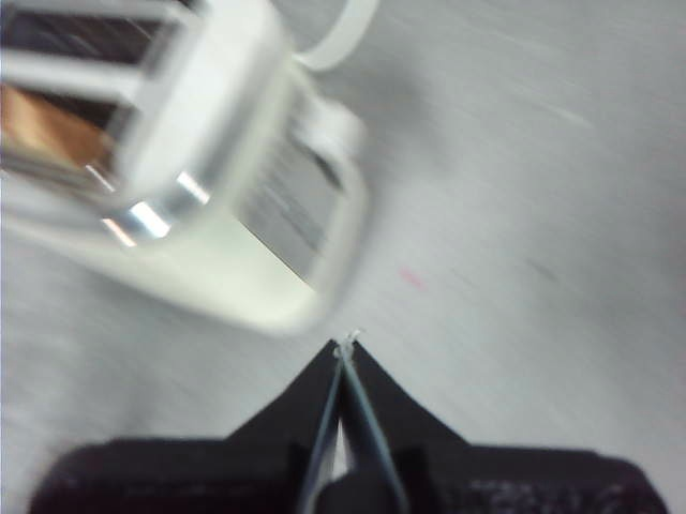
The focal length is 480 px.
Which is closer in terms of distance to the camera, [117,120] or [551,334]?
[117,120]

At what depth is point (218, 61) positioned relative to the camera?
0.23 metres

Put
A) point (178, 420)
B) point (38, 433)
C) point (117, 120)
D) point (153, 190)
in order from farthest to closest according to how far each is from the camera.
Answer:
1. point (38, 433)
2. point (178, 420)
3. point (117, 120)
4. point (153, 190)

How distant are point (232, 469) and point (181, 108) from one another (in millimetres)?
203

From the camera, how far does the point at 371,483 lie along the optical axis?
81mm

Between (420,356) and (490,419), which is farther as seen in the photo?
(420,356)

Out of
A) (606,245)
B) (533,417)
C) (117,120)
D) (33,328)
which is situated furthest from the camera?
(33,328)

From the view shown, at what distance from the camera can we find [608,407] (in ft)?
0.97

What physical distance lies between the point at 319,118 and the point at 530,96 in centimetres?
20.4

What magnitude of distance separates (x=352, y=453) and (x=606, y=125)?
13.38 inches

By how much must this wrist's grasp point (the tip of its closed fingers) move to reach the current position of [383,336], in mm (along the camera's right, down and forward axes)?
(23, 33, 213)

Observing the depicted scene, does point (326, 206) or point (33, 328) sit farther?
point (33, 328)

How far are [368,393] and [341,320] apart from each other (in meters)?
0.26

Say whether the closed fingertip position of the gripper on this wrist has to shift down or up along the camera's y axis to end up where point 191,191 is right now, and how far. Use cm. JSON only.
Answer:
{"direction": "up", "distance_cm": 5.4}

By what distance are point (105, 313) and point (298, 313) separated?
0.628 feet

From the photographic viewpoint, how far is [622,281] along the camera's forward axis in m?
0.32

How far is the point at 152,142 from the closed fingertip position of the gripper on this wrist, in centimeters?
14.6

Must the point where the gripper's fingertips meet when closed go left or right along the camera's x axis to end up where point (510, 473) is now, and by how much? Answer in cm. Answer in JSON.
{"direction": "right", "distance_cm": 1.8}

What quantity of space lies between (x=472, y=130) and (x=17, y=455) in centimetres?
45.1

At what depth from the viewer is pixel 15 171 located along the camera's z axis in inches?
9.03

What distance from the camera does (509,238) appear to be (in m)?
0.35

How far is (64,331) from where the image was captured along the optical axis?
42.0cm

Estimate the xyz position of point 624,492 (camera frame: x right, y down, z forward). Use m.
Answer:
(0.031, 0.027, 0.054)

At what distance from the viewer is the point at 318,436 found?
0.274 ft

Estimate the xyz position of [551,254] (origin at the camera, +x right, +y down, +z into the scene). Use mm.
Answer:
(139, -1, 337)

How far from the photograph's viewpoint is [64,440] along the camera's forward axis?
383 mm

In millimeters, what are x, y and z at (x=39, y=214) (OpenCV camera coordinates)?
(-143, -19, 223)
